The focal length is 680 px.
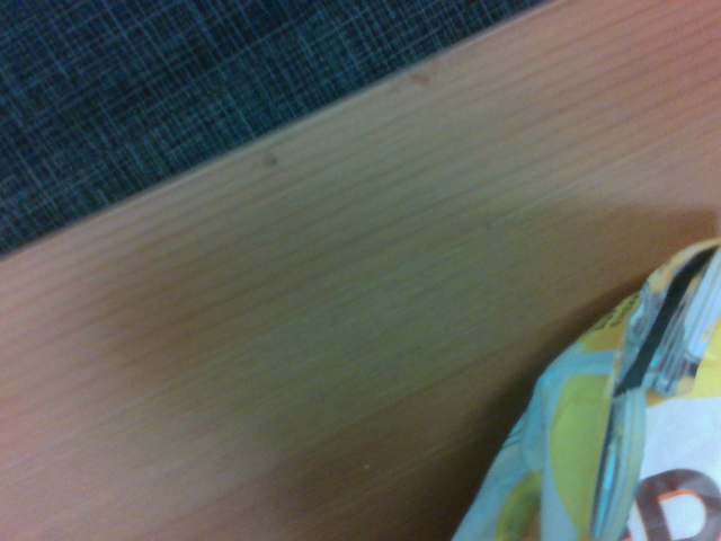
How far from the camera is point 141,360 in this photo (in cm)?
14.1

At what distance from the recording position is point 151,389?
0.14 metres

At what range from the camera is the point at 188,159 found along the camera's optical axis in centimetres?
56.8

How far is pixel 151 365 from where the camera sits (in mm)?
142

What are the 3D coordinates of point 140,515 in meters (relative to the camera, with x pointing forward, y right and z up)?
(0.145, -0.047, -0.053)

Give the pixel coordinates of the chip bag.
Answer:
(608,451)

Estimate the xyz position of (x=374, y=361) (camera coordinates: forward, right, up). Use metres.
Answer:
(0.149, 0.003, -0.021)

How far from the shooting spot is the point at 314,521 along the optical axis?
152mm

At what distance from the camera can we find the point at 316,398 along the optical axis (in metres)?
0.15

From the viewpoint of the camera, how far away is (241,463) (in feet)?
0.48

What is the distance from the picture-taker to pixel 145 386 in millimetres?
142
